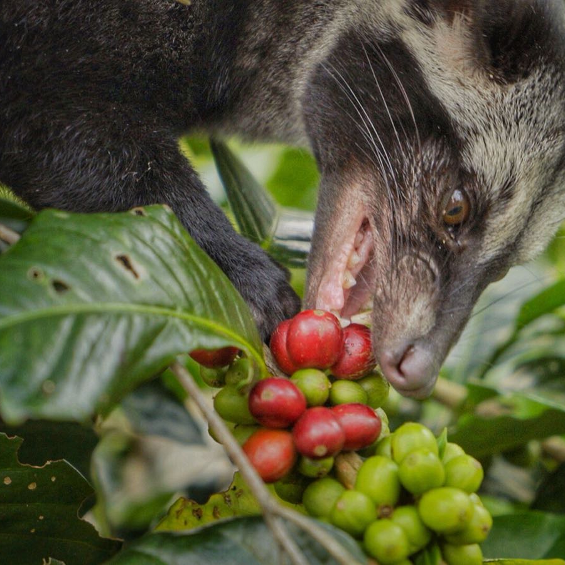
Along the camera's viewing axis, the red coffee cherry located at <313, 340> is 11 in out.
